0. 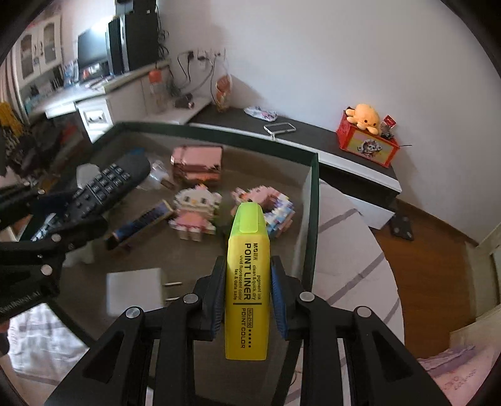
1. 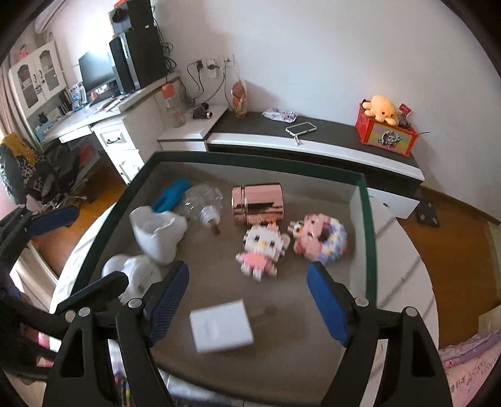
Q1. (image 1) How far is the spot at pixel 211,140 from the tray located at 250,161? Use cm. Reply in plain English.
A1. Around 77.0 centimeters.

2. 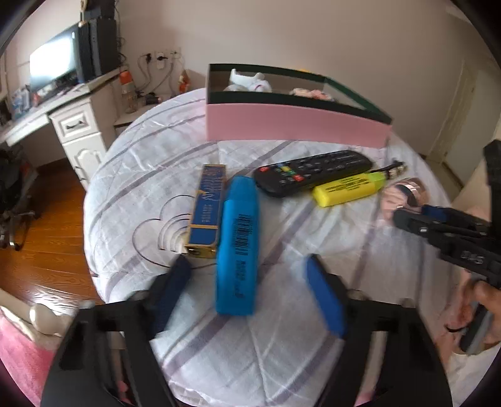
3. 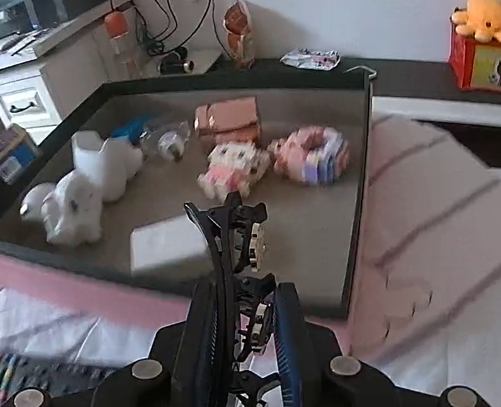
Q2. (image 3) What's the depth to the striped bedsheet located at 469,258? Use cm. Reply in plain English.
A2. The camera is 21.8 centimeters from the striped bedsheet located at 469,258.

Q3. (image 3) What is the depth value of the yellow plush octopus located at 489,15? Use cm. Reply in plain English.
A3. 80.4 centimeters from the camera.

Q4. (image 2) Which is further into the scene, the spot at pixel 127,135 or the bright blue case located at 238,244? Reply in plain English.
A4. The spot at pixel 127,135, it's more distant.

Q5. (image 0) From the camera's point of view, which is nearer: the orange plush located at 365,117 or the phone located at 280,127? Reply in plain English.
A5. The orange plush sits closer.

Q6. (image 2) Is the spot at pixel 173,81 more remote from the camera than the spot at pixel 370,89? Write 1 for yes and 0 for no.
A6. 0

